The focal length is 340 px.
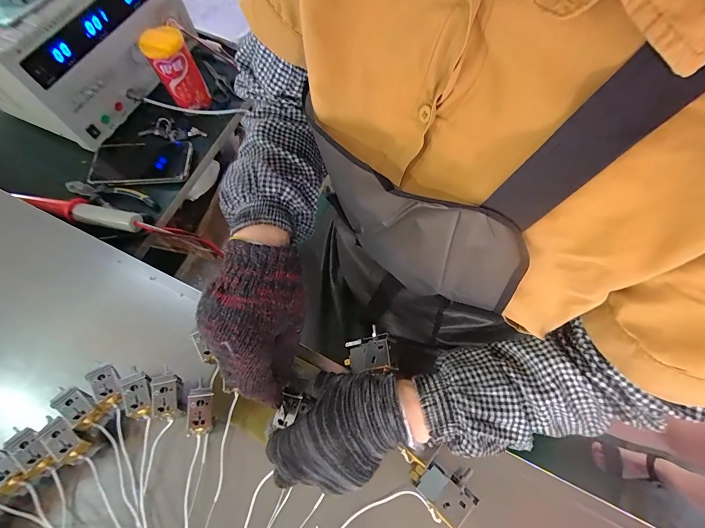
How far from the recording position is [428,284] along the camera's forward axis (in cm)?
27.8

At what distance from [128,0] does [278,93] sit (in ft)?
1.461

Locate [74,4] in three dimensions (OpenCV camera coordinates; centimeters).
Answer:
(-40.8, -38.1, 50.1)

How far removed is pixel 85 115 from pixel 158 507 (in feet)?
1.903

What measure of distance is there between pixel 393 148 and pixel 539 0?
11.7 centimetres

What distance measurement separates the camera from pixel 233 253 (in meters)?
0.286

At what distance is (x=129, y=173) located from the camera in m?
0.645

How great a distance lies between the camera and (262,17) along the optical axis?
285 mm

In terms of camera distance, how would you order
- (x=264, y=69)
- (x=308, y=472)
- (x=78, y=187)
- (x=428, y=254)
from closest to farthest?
(x=428, y=254) → (x=308, y=472) → (x=264, y=69) → (x=78, y=187)

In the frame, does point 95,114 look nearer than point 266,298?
No

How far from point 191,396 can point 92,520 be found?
0.182 m

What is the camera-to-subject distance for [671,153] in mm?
141

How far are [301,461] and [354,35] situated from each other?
32.1 cm

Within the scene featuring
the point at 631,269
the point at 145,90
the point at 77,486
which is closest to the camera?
the point at 631,269

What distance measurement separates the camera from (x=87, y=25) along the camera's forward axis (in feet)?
1.678

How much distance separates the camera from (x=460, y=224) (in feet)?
0.725

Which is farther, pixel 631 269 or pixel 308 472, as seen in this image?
pixel 308 472

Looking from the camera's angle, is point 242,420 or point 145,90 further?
point 145,90

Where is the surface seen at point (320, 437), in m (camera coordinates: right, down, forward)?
(-0.027, 0.144, 0.281)

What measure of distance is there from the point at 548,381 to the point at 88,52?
745 mm

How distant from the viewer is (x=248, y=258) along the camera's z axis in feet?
0.917

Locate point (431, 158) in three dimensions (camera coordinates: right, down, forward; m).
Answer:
(0.053, -0.071, 0.228)

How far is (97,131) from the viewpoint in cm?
57.7
